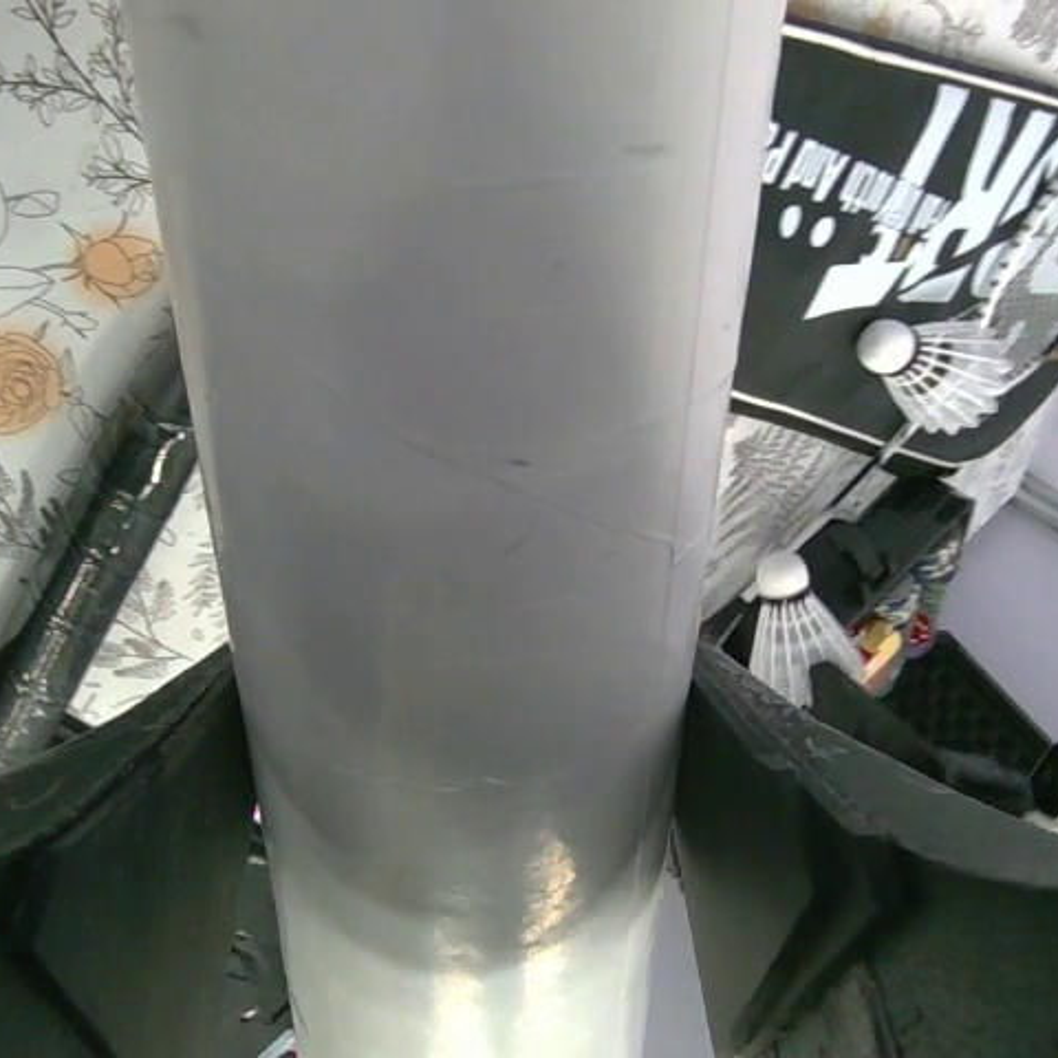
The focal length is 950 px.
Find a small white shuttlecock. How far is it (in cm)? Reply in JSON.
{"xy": [944, 369], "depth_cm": 48.0}
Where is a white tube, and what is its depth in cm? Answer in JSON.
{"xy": [457, 170], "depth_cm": 7.1}
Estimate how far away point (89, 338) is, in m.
0.231
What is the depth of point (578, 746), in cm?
10.2
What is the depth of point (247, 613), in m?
0.102
